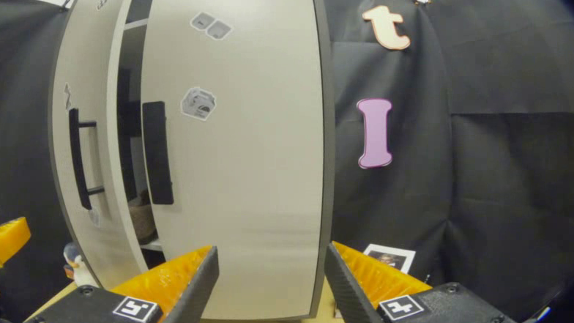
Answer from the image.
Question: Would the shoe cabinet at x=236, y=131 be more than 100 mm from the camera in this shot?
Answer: yes

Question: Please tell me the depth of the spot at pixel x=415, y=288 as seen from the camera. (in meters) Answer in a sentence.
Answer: In camera coordinates, the spot at pixel x=415, y=288 has a depth of 0.083 m.

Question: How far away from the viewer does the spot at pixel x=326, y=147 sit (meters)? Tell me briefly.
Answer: The depth of the spot at pixel x=326, y=147 is 0.319 m.

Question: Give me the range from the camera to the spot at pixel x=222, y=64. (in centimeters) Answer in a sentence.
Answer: Measured from the camera, the spot at pixel x=222, y=64 is 27.3 cm away.

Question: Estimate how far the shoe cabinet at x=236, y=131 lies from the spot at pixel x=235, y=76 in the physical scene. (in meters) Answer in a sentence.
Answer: The vector from the spot at pixel x=235, y=76 to the shoe cabinet at x=236, y=131 has a length of 0.082 m.

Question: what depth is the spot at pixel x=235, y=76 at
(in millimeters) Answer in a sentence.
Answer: From the lens, the spot at pixel x=235, y=76 is about 279 mm away.

